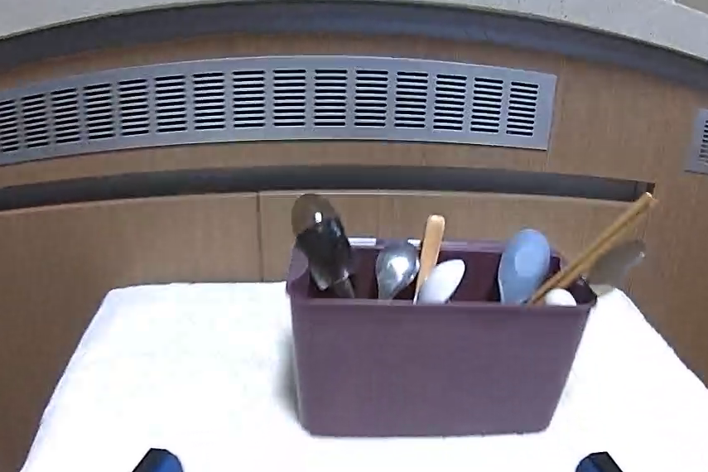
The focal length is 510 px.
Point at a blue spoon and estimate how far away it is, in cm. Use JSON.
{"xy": [524, 262], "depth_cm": 33.7}
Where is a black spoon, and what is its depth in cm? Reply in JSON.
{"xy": [323, 248], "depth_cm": 33.1}
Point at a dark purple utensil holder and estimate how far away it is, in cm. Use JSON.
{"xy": [433, 364], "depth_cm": 30.2}
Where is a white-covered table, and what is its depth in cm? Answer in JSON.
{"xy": [243, 411], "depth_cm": 34.6}
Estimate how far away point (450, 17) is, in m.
0.41
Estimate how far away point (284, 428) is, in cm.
33.5
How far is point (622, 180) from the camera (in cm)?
52.1
